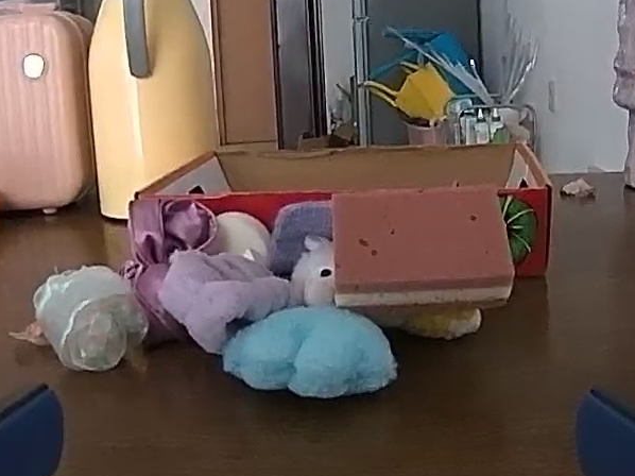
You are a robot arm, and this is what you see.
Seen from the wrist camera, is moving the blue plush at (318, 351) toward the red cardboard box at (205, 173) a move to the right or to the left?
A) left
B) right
A
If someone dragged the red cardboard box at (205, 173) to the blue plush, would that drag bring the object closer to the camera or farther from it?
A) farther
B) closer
B
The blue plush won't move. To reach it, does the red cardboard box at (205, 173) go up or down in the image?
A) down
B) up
A
